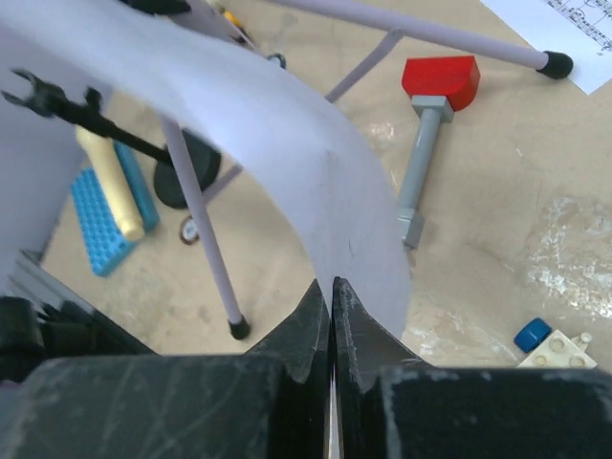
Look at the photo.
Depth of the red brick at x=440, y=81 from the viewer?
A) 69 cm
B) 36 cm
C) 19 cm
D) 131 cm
B
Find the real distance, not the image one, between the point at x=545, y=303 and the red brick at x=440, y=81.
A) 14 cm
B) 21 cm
B
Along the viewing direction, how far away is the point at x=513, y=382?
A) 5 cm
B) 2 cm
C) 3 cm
C
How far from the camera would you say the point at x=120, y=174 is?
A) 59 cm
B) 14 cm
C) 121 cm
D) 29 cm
A
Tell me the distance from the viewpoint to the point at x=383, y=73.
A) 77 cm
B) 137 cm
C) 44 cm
C
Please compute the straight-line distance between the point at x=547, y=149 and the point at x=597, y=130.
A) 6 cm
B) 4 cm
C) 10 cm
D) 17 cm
B
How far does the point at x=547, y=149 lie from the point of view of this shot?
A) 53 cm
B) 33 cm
B
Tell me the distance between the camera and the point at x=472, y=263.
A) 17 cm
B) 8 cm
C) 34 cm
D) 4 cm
C
